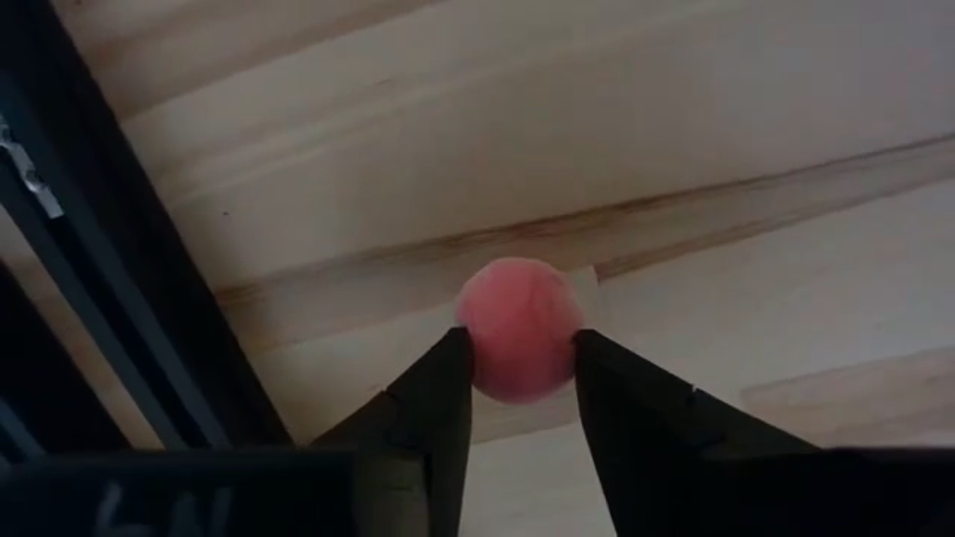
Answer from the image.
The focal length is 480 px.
Check whether the width of the small pink ball is under 44 mm. (Y/N) Y
